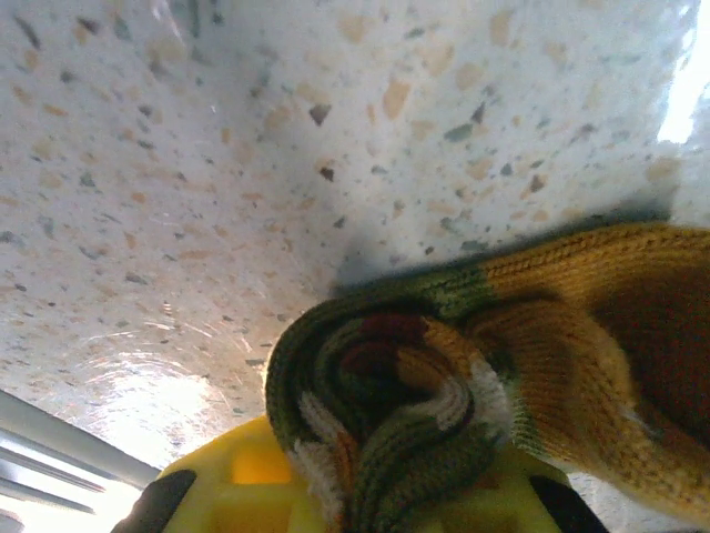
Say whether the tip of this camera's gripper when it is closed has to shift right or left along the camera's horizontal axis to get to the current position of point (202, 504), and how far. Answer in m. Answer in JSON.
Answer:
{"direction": "left", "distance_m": 0.021}

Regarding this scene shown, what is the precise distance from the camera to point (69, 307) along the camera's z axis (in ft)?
0.262

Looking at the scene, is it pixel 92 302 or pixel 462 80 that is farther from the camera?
pixel 92 302

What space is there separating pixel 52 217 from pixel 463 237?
6.1 centimetres

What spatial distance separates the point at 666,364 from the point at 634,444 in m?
0.017

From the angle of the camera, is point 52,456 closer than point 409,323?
No

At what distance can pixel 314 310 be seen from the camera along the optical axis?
2.92 inches

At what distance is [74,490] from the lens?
17.4 cm

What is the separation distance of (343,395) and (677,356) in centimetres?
5.6

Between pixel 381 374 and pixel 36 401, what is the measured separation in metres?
0.096

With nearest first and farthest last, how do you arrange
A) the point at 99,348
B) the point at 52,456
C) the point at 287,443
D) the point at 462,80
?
the point at 462,80 → the point at 287,443 → the point at 99,348 → the point at 52,456

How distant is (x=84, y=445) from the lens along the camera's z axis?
136 millimetres

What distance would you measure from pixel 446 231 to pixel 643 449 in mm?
44

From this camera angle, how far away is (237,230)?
2.54 inches

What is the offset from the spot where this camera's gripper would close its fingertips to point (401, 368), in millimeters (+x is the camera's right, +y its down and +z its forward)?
(6, -17, -21)

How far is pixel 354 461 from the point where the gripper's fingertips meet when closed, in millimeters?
29

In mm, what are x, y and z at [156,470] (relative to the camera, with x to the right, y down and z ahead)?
(-71, 73, 153)

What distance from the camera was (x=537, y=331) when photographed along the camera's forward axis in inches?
2.80

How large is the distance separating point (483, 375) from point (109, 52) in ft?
0.213

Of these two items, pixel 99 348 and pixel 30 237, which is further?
pixel 99 348

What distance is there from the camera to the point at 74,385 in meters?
0.104

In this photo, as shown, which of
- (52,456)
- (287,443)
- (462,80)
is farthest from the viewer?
(52,456)

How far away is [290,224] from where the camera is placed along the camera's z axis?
64mm

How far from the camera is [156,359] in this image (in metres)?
0.094

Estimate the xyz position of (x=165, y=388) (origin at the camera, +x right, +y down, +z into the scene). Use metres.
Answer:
(-0.046, 0.029, 0.104)

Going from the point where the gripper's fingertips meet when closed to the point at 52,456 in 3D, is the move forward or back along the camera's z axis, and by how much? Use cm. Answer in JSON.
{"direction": "forward", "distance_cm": 5.1}

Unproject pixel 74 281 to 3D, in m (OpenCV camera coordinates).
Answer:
(-0.049, 0.003, 0.074)
